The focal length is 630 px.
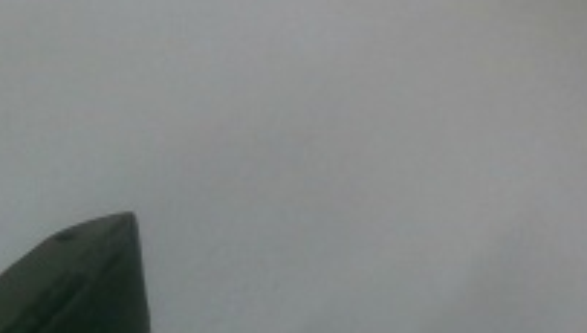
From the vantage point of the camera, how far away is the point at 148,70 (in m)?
0.192

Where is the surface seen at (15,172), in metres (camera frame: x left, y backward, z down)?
(0.071, -0.171, 0.002)

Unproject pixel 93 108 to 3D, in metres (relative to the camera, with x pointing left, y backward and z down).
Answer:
(0.055, -0.184, -0.016)

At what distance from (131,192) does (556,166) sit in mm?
111

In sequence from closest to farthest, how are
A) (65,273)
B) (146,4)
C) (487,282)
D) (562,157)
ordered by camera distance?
(65,273), (487,282), (562,157), (146,4)

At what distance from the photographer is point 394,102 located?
0.587ft

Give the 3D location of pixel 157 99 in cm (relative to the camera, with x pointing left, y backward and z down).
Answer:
(3.8, -18.4, -1.9)

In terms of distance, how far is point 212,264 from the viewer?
0.149 meters

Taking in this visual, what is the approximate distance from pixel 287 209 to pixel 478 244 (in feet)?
0.157

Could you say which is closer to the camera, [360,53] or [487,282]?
[487,282]

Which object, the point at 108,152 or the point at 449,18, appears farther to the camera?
the point at 449,18

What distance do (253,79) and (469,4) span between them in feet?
0.253

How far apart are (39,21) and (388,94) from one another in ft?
0.373

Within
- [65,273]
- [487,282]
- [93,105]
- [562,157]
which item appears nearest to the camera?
[65,273]

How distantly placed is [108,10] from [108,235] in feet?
0.464

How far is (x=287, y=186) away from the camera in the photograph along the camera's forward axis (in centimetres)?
16.3

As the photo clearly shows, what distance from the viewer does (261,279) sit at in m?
0.146

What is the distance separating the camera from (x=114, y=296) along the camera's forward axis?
85mm

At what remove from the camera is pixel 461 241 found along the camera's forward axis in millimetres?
149

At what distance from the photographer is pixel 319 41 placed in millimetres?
196

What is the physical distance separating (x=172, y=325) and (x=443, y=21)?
12.6 cm

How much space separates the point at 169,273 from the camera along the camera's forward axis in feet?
0.488

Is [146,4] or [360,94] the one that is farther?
[146,4]
